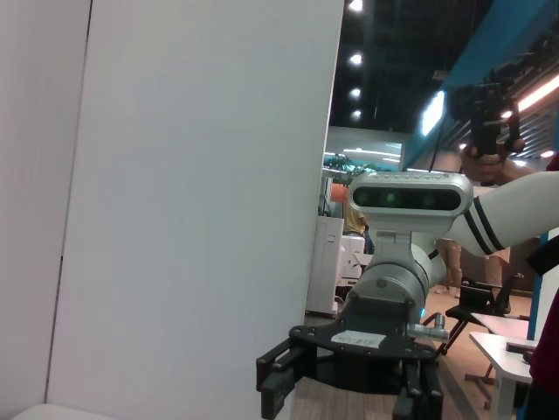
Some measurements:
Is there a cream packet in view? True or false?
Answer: False.
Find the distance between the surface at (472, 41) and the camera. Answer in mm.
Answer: Roughly 3862 millimeters.
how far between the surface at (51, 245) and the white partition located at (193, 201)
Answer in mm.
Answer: Roughly 235 millimeters.
